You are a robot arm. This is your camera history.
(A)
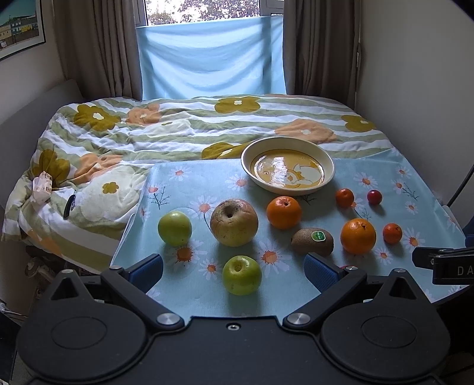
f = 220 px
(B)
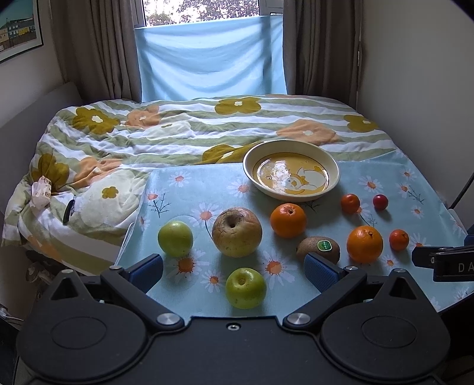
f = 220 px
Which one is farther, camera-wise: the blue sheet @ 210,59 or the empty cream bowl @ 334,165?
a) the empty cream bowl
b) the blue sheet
b) the blue sheet
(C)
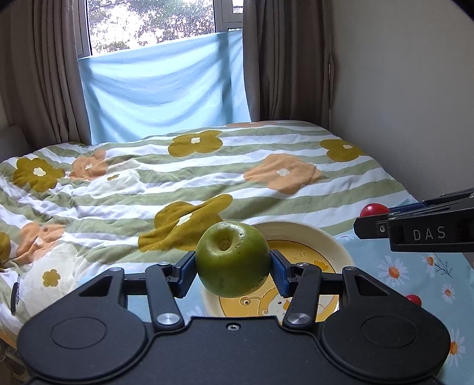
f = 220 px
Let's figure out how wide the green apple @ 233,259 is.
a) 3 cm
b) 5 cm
b) 5 cm
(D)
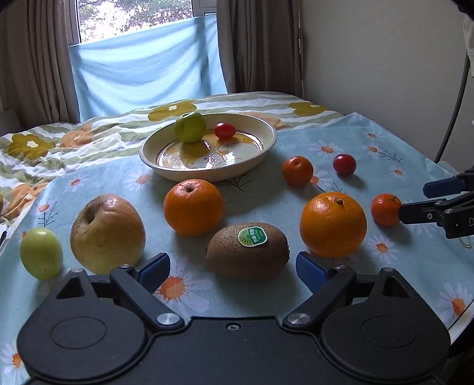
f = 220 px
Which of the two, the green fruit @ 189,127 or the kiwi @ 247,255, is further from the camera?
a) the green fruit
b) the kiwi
a) the green fruit
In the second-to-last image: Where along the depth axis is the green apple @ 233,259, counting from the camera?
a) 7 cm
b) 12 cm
b) 12 cm
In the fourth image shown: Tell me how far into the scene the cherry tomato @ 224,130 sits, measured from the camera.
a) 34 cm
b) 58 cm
a) 34 cm
